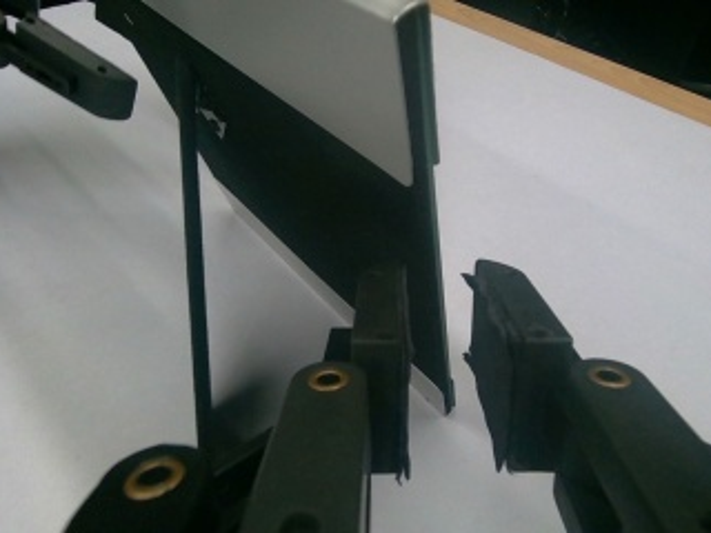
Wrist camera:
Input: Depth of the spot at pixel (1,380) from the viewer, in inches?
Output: Approximately 7.8 inches
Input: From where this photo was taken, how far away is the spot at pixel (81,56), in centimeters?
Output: Approximately 20.6 centimeters
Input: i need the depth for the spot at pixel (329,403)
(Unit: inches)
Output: Approximately 2.5 inches
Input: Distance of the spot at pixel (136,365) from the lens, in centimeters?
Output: Approximately 20.1 centimeters
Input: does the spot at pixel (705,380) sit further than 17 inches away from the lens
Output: No
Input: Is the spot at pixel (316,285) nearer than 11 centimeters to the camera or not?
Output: No
